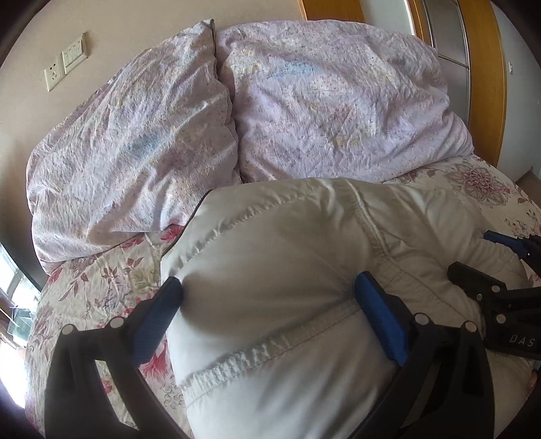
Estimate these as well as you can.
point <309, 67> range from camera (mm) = 245
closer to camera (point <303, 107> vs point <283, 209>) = point <283, 209>
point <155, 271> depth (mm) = 249
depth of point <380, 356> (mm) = 69
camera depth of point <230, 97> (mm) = 295
